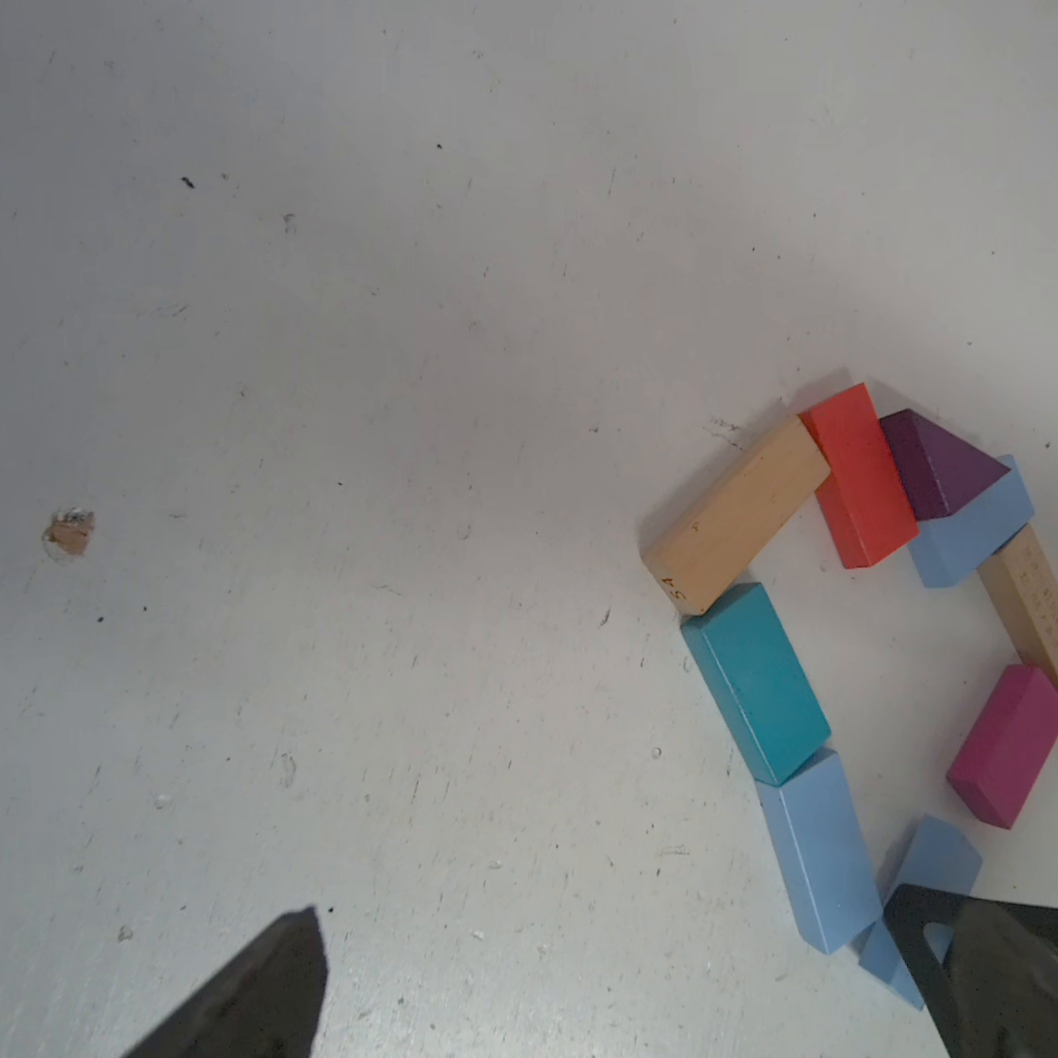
Question: Trimming the image from the bottom edge upward, which of the red block at (863, 498) or the light blue rectangular block at (943, 861) stays visible longer?
A. the red block
B. the light blue rectangular block
Answer: A. the red block

Question: Excluding the object nearer the left edge of the view, which one remains, the tan block at (710, 544) or the purple triangle?
A. the purple triangle
B. the tan block
Answer: A. the purple triangle

Question: Suppose the robot spins its wrist half a turn around the camera's viewing axis. Would the tan block at (710, 544) then appear left or right of the purple triangle?
A. right
B. left
Answer: A. right

